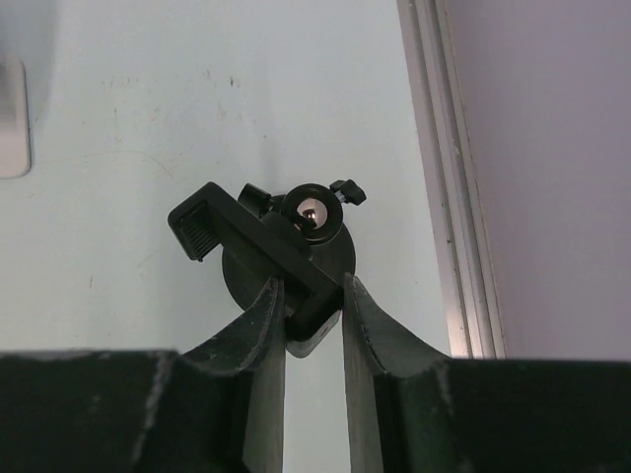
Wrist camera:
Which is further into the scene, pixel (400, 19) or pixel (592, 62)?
Pixel (400, 19).
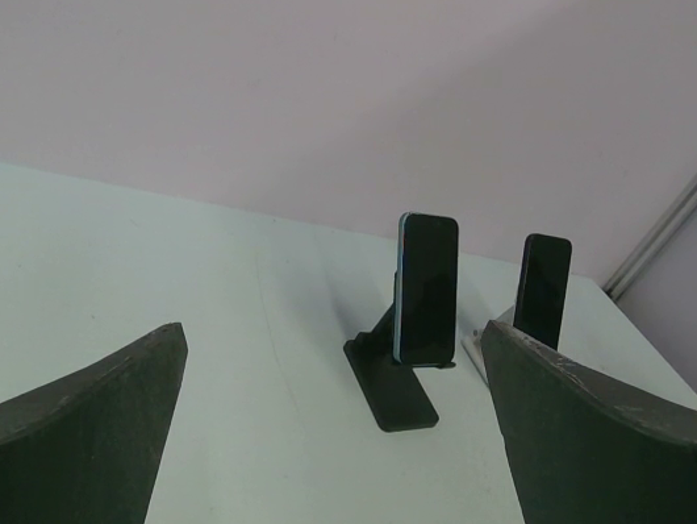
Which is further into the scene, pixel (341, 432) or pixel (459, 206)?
Pixel (459, 206).
